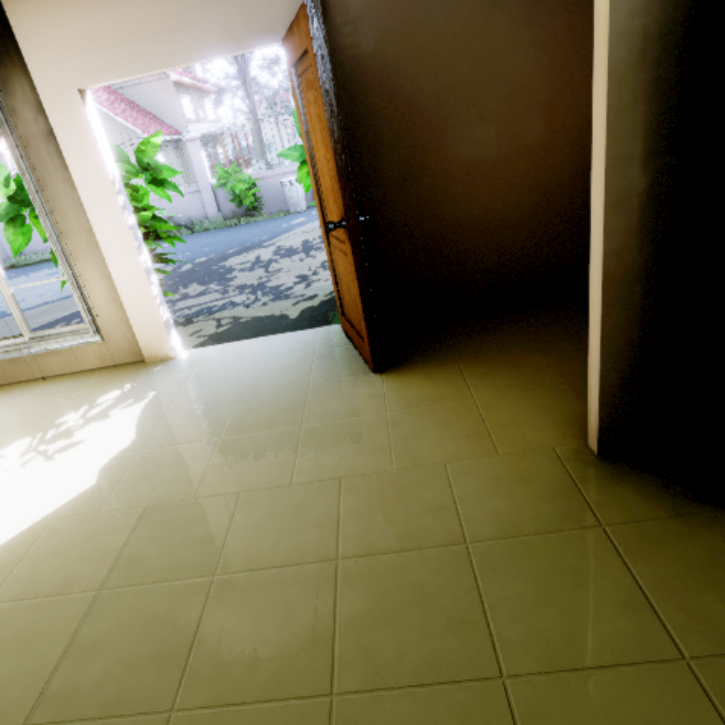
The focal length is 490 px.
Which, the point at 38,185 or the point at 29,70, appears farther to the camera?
the point at 38,185

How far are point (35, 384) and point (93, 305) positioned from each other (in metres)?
0.94

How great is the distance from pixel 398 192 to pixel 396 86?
0.71m

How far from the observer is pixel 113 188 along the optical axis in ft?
11.8

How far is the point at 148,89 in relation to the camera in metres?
27.7

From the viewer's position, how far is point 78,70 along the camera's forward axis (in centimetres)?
326

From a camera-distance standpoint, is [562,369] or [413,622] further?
[562,369]

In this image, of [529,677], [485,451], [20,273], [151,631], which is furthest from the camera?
[20,273]

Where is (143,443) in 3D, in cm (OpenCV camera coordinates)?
(-135, 50, 297)

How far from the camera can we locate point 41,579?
2.08 metres

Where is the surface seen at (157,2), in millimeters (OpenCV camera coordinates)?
(-1343, -2355, 3105)

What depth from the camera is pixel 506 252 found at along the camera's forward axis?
3903mm

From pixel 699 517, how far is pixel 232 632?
172 cm

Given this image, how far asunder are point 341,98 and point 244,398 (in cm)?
221

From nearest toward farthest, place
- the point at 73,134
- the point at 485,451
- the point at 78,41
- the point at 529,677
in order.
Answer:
the point at 529,677 → the point at 485,451 → the point at 78,41 → the point at 73,134

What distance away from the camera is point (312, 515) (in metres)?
2.15

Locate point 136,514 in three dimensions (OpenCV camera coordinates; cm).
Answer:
(-111, 75, 237)

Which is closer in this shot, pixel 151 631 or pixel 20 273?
pixel 151 631

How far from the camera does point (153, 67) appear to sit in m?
3.26

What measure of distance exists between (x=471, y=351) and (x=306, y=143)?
1821mm

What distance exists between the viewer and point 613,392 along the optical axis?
2.05m

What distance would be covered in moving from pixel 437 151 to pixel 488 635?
3144 millimetres

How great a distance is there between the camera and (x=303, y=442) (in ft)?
8.80
